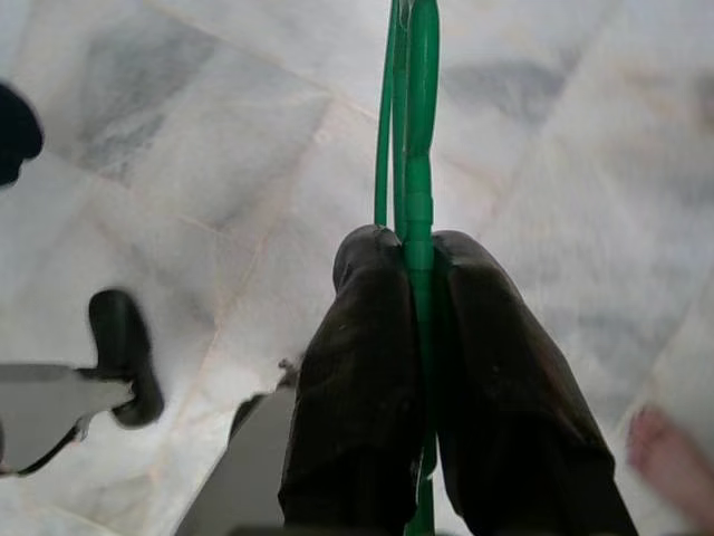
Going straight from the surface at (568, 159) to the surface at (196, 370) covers 591 mm.
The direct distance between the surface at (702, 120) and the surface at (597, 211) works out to 194 mm.
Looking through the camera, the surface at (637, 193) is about 627 mm away.
